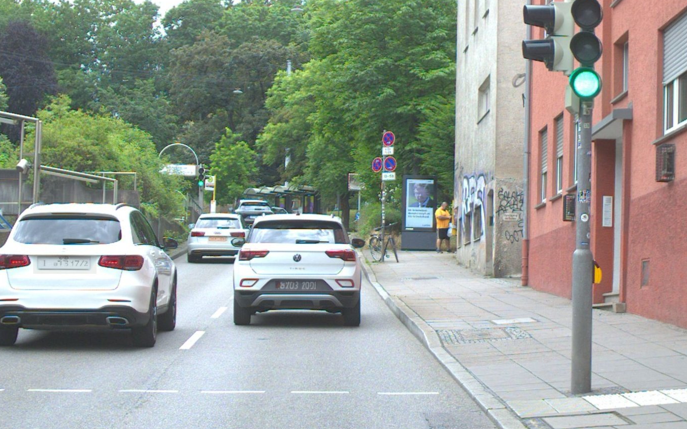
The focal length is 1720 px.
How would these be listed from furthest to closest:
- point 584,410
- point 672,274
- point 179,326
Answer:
point 179,326
point 672,274
point 584,410

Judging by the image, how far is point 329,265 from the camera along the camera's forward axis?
22.8 meters

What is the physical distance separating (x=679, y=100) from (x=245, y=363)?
6644 millimetres

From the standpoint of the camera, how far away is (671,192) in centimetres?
2059

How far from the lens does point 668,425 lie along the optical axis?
38.0 feet

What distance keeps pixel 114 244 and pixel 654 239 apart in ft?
23.3

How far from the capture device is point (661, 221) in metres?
21.1

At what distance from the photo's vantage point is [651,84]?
72.8 ft

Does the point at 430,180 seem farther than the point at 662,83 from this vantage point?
Yes

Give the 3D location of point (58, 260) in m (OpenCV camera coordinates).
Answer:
(-3.03, 0.49, 18.32)

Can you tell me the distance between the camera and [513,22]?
38265mm

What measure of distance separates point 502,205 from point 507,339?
65.6ft

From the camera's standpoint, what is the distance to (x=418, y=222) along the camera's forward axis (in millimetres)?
59552

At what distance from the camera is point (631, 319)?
2088cm

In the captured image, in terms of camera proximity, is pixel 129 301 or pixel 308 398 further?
pixel 129 301

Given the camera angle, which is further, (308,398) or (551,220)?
(551,220)

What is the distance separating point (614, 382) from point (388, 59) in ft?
151

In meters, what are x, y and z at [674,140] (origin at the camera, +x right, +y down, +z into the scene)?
(3.94, -0.88, 20.58)

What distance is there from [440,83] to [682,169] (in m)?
40.2

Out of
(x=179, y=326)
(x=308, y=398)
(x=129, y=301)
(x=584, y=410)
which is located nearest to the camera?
(x=584, y=410)

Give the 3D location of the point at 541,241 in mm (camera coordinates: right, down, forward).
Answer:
(3700, 510, 32199)

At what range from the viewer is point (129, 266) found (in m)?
18.3

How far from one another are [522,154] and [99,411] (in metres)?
25.7
